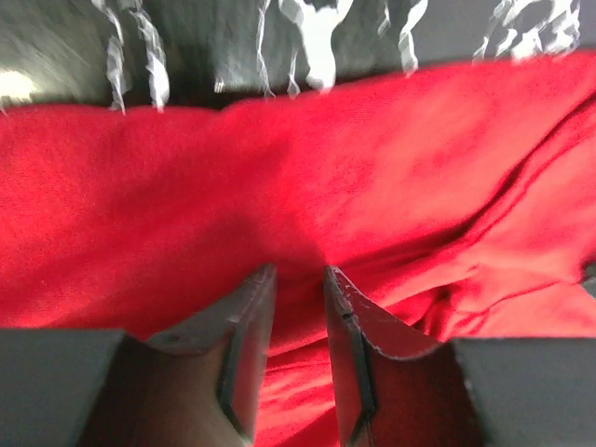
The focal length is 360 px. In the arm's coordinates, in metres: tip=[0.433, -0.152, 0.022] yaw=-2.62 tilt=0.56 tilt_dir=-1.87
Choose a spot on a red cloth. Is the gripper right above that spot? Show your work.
Red cloth: at (441, 183)
Going straight down, the gripper lands at: (294, 273)
Gap right in the picture ≈ 0.066 m
Gap up in the picture ≈ 0.031 m
Picture right, in the arm's axes = (cos(yaw), sin(yaw)) = (cos(-2.62), sin(-2.62)) = (-0.867, -0.498)
Picture up, in the arm's axes = (-sin(yaw), cos(yaw)) = (0.498, -0.867)
Move = gap right × picture right + gap up × picture up = 0.066 × (-0.867, -0.498) + 0.031 × (0.498, -0.867) = (-0.042, -0.060) m
Target = tip + move = (0.433, -0.152) + (-0.042, -0.060) = (0.391, -0.212) m
Length of the move = √((-0.042)² + (-0.060)²) = 0.073 m
Lined up (within 0.02 m)? 0.073 ≥ 0.02, so no
